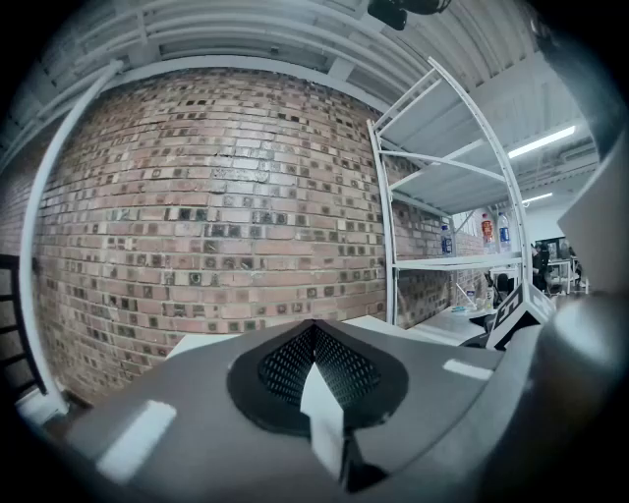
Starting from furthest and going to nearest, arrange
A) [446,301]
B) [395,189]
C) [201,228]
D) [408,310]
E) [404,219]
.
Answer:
[446,301]
[404,219]
[408,310]
[395,189]
[201,228]

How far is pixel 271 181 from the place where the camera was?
1.950 feet

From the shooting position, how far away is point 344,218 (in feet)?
2.327

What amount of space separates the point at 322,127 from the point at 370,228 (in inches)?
26.50

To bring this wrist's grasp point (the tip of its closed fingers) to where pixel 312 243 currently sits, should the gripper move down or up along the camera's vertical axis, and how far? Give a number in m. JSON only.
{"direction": "up", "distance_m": 0.079}

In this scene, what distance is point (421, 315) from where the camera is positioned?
0.901 m

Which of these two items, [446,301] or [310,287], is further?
[446,301]

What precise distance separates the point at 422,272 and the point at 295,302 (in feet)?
3.099

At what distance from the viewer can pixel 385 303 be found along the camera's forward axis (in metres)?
0.752

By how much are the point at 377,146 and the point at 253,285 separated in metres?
1.081

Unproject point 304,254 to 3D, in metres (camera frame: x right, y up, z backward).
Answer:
(-0.044, -0.025, -0.611)

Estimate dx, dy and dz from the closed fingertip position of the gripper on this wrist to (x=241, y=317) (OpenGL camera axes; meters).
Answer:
(-0.282, -0.204, -0.381)

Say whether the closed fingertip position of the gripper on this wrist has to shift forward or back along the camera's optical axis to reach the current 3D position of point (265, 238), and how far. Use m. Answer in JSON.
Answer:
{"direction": "forward", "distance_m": 0.451}

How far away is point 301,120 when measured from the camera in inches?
27.33

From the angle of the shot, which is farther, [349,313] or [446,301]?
[446,301]

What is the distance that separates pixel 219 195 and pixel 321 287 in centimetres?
56.7

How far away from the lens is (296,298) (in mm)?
577

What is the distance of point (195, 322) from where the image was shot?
42.4 centimetres

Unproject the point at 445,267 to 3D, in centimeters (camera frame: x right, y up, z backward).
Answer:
(46.6, -6.7, -42.5)

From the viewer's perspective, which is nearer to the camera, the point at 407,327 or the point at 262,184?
the point at 262,184

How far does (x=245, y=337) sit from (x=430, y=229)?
1474 mm

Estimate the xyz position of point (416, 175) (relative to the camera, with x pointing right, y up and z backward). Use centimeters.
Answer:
(52.1, 38.0, -62.9)

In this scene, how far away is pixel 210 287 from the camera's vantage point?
46.4 cm

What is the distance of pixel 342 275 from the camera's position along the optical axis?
66.7 cm

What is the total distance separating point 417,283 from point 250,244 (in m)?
1.064

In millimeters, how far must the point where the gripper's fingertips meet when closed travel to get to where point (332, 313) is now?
574

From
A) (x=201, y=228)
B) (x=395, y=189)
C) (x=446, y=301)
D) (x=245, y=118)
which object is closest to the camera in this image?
(x=201, y=228)
